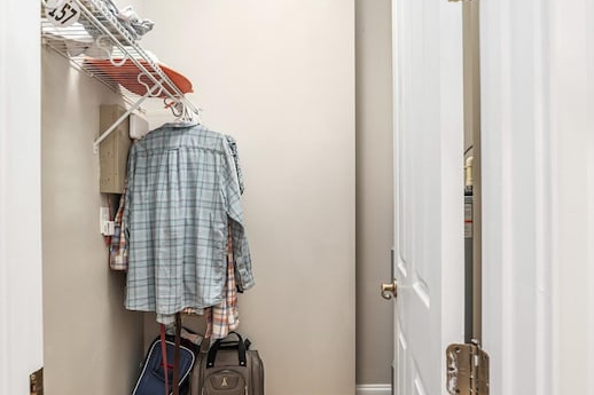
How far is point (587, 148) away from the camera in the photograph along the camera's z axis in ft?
1.44

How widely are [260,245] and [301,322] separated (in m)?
0.48

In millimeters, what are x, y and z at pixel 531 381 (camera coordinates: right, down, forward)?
(298, 237, 477)

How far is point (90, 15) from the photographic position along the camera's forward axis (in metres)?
0.98

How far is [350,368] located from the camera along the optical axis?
6.59 feet

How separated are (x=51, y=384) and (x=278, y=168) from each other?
1370 mm

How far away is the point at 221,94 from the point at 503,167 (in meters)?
1.72

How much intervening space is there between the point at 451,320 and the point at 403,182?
0.52 m

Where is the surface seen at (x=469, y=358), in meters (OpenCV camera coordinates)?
(0.28, 0.27, 0.61)

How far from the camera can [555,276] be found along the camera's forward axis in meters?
0.45

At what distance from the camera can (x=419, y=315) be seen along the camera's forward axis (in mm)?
860

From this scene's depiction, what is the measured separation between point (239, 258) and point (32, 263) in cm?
115

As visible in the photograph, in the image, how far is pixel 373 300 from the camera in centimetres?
216

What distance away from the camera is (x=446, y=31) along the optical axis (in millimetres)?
666

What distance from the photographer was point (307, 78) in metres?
2.03

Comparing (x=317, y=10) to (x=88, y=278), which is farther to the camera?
(x=317, y=10)

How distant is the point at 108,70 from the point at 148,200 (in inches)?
21.2

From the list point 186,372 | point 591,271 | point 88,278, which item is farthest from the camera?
point 186,372

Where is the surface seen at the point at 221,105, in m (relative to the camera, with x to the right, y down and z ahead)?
(-0.42, -0.50, 2.00)

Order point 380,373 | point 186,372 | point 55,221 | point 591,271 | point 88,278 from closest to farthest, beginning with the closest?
point 591,271 < point 55,221 < point 88,278 < point 186,372 < point 380,373

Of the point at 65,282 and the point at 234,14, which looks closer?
the point at 65,282

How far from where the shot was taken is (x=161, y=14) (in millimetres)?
1985

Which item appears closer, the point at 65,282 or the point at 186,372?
the point at 65,282
